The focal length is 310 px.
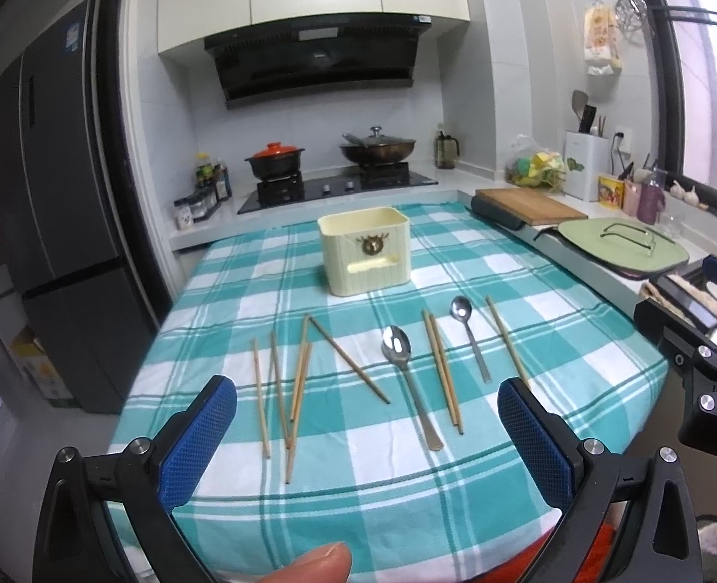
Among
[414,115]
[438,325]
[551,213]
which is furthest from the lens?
[414,115]

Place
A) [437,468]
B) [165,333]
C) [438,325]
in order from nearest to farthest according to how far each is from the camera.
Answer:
[437,468]
[438,325]
[165,333]

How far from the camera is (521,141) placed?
983mm

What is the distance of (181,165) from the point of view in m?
1.03

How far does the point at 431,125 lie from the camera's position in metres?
1.40

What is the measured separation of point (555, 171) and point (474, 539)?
1.10m

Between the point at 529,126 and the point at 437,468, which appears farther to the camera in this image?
the point at 529,126

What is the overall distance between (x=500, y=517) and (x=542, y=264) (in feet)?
1.81

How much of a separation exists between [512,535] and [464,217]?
0.87m

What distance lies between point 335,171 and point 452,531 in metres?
1.48

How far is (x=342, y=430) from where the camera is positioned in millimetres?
324

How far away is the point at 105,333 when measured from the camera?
3.099ft

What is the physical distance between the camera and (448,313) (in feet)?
1.64

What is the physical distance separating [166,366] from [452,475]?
1.499 feet

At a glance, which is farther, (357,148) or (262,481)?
(357,148)

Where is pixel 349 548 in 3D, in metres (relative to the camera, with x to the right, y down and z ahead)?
(-0.010, 0.226, 0.204)

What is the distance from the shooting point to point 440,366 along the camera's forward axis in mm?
389

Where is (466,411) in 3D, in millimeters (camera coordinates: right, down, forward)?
(124, 139, 325)

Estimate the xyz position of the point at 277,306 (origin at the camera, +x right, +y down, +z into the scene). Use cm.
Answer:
(-15.3, 2.8, 56.9)

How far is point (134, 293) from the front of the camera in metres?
0.90

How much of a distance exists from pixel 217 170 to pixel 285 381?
1.21m

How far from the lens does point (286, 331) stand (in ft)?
1.64

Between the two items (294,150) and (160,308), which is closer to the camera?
(160,308)
